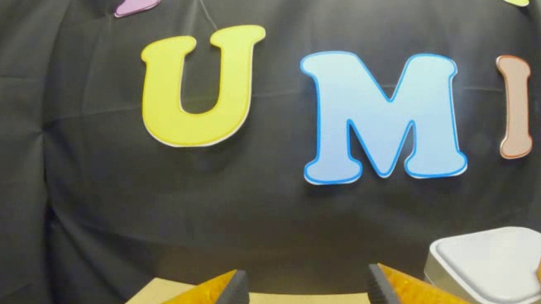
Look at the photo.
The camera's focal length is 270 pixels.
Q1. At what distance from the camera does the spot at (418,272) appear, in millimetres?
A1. Roughly 526 mm from the viewpoint.

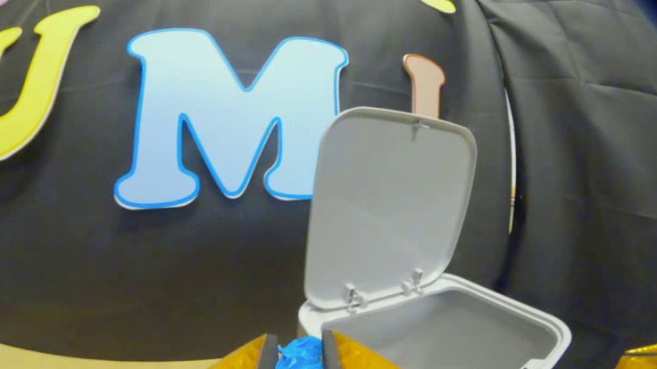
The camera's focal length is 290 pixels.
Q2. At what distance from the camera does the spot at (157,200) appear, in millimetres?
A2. Roughly 363 mm from the viewpoint.

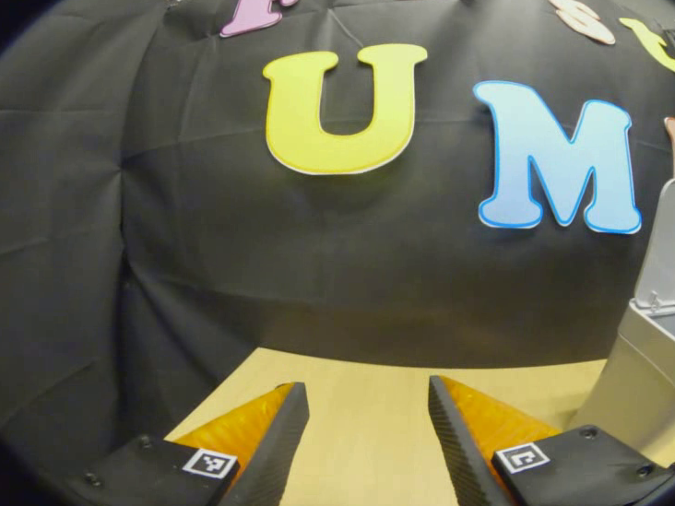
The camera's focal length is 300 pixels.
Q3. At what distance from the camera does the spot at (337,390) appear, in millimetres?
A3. Roughly 538 mm from the viewpoint.

